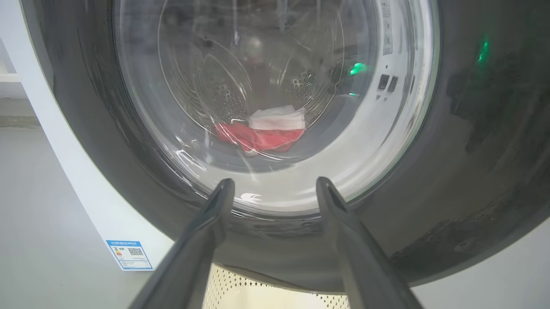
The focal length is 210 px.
how far apart the spot at column 59, row 194 and the spot at column 52, row 107
(in centimetres) Leave out the unit. -> 57.8
Quick one: depth of the washing machine located at column 64, row 162? (in centimetres) Leave out the unit. -> 29.0
Say which is nearer to the lens: the spot at column 488, row 281 or the small blue label located at column 129, row 254. -> small blue label located at column 129, row 254
I want to know how far the small blue label located at column 129, row 254 is from the washing machine located at column 64, row 162. (in centimetres) Leave out the unit. -> 24.0
